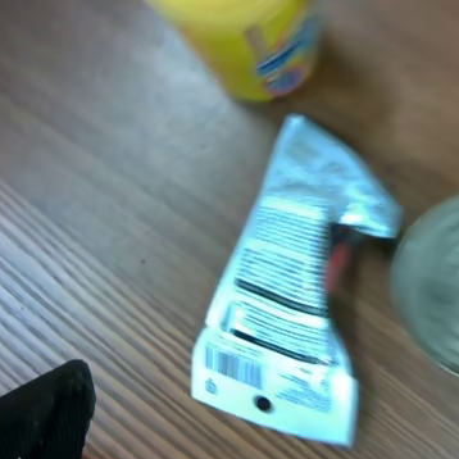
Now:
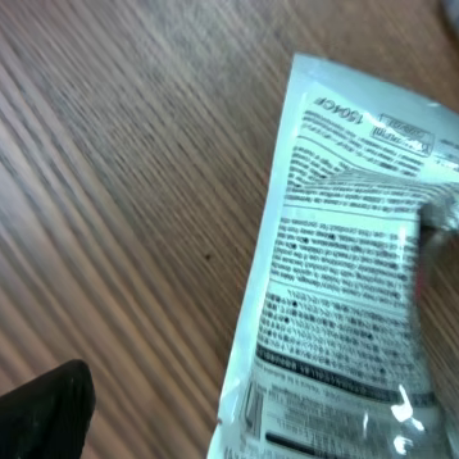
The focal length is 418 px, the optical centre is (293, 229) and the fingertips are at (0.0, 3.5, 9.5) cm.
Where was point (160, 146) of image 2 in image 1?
[101, 211]
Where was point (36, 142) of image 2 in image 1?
[37, 232]
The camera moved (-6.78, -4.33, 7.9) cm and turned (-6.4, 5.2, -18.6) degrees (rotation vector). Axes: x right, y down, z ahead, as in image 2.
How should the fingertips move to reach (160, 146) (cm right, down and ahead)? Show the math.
Same point in image 1: (101, 211)
Lens distortion: small
Without the rotation = (101, 211) rotated by (6.4, -5.2, 18.6) degrees = (74, 91)
Disparity in x = 74 - 160 = -86 px
Pixels from centre = 74 - 293 = -219 px
Depth = (focal length · move right - pixels from centre · move ahead) / disparity = (418 · (-6.78) - (-219) · 7.9) / (-86) = (-2834.04 - (-1730.1)) / (-86) = -1103.94 / (-86) = 12.8 cm
Right of the camera = (x - centre x) · depth / focal length = (160 - 293) · 12.8 / 418 = -4.1 cm
Down from the camera = (y - centre y) · depth / focal length = (146 - 229) · 12.8 / 418 = -2.5 cm
Offset = (right, down, depth) - fingertips = (-4.1, -2.5, 12.8) - (0.0, 3.5, 9.5) = (-4.1, -6.0, 3.3) cm
Would closing now pinch that exact spot? no
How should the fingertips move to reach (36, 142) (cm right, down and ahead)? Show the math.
Same point in image 1: (37, 232)
Lens distortion: small
Without the rotation = (37, 232) rotated by (6.4, -5.2, 18.6) degrees = (-1, 89)
Disparity in y = 89 - 142 = -53 px
Pixels from centre = 89 - 229 = -140 px
Depth = (focal length · move down - pixels from centre · move ahead) / disparity = (418 · (-4.33) - (-140) · 7.9) / (-53) = (-1809.94 - (-1106)) / (-53) = -703.94 / (-53) = 13.3 cm
Right of the camera = (x - centre x) · depth / focal length = (36 - 293) · 13.3 / 418 = -8.2 cm
Down from the camera = (y - centre y) · depth / focal length = (142 - 229) · 13.3 / 418 = -2.8 cm
Offset = (right, down, depth) - fingertips = (-8.2, -2.8, 13.3) - (0.0, 3.5, 9.5) = (-8.2, -6.3, 3.8) cm
Would closing now pinch that exact spot? no
